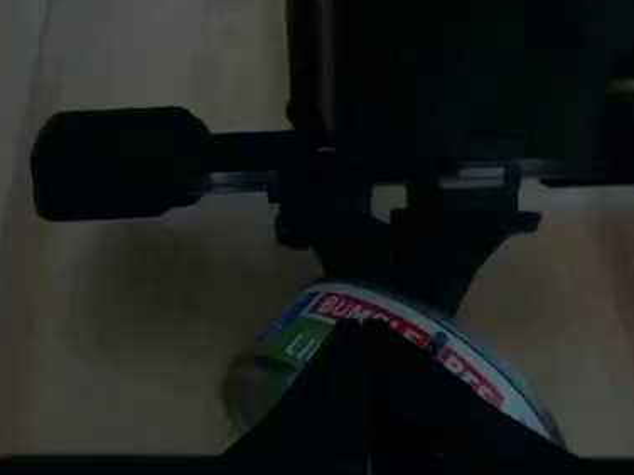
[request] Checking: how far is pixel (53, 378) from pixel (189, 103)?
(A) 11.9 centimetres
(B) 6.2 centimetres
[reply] (A)
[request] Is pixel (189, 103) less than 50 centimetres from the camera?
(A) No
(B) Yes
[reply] (B)
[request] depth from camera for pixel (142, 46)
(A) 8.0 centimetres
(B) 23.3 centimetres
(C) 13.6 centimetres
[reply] (B)
